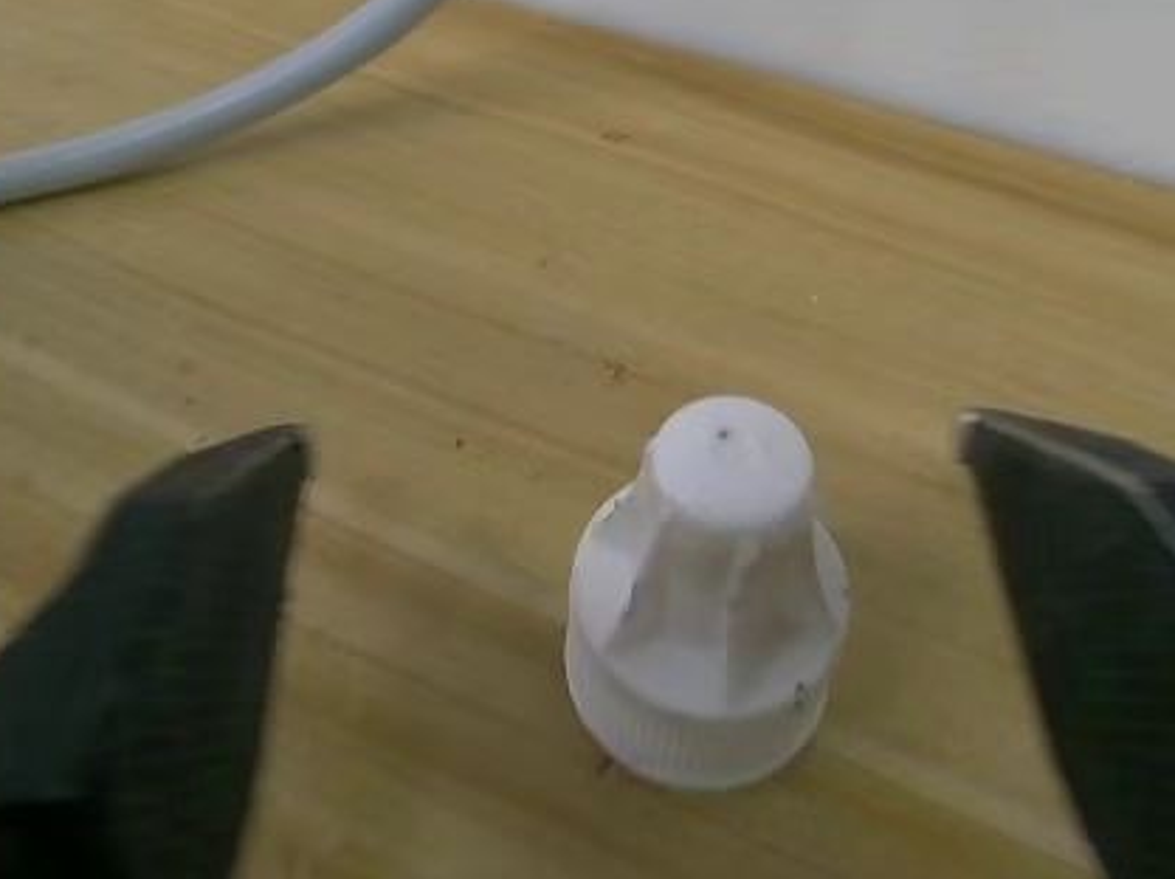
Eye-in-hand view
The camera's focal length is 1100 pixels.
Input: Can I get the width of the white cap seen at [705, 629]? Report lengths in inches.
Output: 1.0 inches
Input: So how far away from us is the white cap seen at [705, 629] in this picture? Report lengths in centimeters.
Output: 9.7 centimeters
